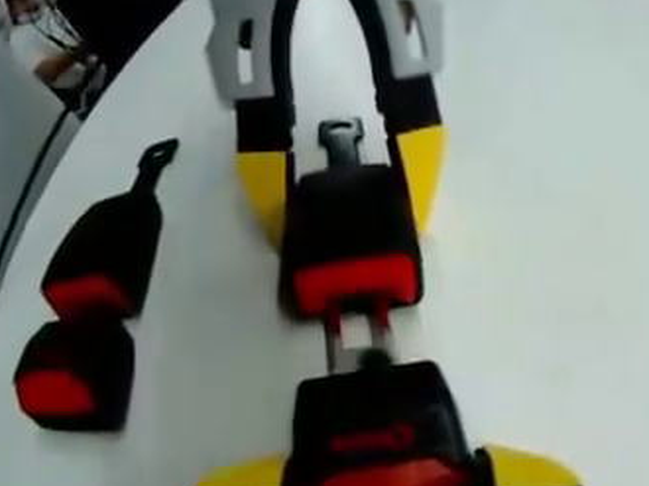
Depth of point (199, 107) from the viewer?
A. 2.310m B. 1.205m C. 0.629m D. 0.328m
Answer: D
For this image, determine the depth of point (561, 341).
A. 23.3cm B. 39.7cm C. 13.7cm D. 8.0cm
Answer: C
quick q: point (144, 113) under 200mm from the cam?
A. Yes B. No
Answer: B
